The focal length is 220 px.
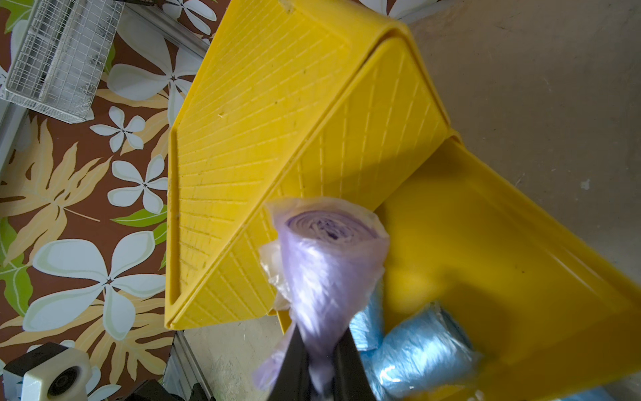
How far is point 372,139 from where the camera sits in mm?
98

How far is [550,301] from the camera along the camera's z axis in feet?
0.439

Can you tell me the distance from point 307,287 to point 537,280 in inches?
6.07

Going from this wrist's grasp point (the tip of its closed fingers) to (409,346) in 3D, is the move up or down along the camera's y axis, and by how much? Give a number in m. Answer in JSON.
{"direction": "down", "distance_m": 0.038}

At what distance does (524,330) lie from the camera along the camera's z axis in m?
0.138

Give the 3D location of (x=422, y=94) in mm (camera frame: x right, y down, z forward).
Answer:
(42, -40, 91)

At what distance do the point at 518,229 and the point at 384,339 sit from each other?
0.380 ft

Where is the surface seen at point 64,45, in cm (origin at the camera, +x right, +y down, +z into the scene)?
(-41.0, -23.1, 36.1)

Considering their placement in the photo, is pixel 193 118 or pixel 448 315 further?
pixel 193 118

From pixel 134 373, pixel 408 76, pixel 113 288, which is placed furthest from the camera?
pixel 134 373

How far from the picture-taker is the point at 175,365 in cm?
61.9

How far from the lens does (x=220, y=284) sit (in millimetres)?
127

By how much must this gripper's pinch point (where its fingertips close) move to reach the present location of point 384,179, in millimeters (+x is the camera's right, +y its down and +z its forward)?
(35, -61, 27)

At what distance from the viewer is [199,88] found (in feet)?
0.725

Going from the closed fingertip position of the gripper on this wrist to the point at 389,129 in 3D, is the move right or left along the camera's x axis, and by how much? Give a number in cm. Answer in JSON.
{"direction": "right", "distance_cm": 3.0}

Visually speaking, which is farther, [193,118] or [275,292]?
[193,118]

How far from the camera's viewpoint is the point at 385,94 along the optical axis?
0.084m

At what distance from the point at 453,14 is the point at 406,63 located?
33.0 cm

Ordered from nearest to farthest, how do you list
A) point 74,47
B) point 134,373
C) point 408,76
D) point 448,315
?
point 408,76, point 448,315, point 74,47, point 134,373

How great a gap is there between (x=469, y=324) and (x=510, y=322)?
2.3 cm

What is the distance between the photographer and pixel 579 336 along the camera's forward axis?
12.2 centimetres

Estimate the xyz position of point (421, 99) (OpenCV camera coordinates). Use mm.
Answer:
(42, -39, 93)

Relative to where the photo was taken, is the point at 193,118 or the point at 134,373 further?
the point at 134,373

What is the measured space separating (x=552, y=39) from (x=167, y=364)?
99.6 cm

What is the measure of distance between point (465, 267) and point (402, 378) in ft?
0.275

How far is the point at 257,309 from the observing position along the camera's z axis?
0.168m

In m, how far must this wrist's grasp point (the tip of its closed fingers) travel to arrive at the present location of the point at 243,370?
0.438
